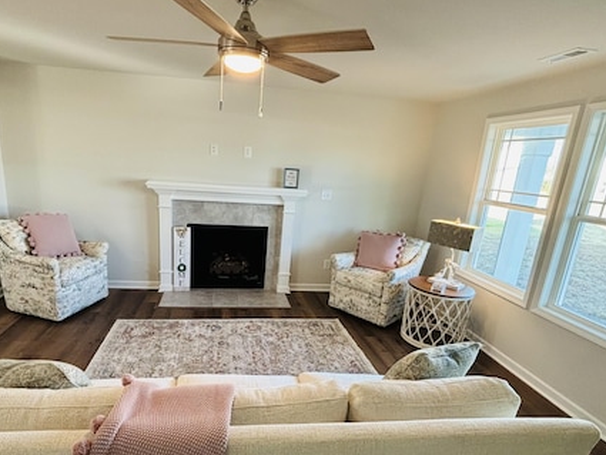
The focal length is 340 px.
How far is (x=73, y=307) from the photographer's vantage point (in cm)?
310

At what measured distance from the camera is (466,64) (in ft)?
9.32

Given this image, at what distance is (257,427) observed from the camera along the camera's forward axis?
36.8 inches

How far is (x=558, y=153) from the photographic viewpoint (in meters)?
3.05

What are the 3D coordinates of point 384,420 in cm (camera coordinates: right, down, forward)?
(27, 67, 116)

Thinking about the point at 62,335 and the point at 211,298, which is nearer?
the point at 62,335

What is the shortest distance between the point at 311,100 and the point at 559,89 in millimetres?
2259

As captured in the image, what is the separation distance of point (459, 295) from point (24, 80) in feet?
15.6

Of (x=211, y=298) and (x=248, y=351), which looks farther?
(x=211, y=298)

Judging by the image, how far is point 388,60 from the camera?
2812mm

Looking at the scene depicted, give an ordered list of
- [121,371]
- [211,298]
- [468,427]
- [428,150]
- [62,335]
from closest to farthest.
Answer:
1. [468,427]
2. [121,371]
3. [62,335]
4. [211,298]
5. [428,150]

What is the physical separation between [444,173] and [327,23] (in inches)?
105

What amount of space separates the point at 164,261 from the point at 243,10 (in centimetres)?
292

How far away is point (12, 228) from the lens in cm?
313

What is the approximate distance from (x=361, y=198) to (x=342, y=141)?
74 centimetres

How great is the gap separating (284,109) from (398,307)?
8.37ft

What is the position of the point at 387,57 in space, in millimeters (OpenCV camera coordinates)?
(588, -1218, 2741)

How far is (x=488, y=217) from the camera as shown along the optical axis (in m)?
3.72

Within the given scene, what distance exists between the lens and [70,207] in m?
3.74

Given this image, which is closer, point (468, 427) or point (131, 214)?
point (468, 427)

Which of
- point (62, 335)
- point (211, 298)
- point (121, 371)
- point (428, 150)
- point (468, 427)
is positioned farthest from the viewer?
point (428, 150)

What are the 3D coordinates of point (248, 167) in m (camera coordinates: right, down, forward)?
(-0.68, -0.69, 4.15)

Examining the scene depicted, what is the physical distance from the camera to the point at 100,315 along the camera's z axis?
3.21 m
